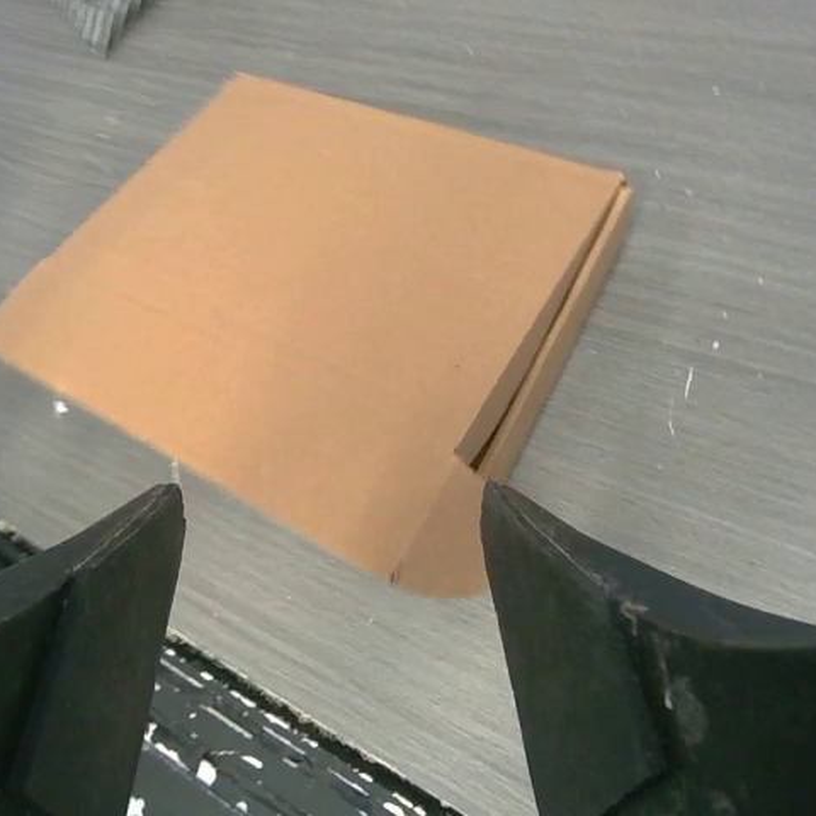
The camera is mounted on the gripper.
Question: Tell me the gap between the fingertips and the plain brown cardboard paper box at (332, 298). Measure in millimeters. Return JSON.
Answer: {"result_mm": 173}

